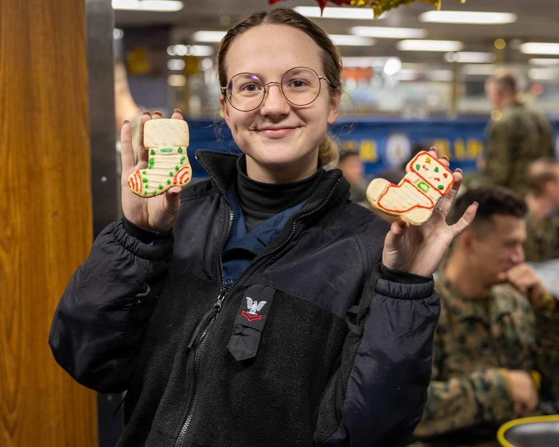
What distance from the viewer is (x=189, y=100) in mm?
9430

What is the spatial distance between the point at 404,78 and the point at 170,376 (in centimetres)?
1283

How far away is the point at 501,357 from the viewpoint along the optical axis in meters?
2.26

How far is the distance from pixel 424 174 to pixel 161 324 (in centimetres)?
65

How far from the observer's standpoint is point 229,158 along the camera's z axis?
1.44 m

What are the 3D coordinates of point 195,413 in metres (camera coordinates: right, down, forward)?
(-0.17, 0.37, 1.13)

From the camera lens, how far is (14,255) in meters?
1.54

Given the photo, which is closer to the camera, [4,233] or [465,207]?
[4,233]

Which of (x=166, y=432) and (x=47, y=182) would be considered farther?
(x=47, y=182)

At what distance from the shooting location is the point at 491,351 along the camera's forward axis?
2244 millimetres

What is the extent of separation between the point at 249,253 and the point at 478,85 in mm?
13266

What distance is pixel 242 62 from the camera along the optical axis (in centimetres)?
124

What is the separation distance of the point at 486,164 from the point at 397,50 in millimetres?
6652

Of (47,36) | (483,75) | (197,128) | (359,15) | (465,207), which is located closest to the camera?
(47,36)

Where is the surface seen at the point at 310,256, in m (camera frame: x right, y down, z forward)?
(0.07, 0.07, 1.21)

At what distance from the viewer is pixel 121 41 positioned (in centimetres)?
888

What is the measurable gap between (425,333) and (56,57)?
1.18 m

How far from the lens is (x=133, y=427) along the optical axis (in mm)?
1244

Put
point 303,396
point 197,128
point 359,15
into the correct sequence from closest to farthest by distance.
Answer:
point 303,396 < point 197,128 < point 359,15

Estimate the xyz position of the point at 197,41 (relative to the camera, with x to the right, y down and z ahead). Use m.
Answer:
(-1.46, -3.23, 10.20)

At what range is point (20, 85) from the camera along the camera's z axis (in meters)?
1.51

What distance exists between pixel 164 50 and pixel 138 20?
0.63m

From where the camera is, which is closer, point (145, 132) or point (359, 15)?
point (145, 132)
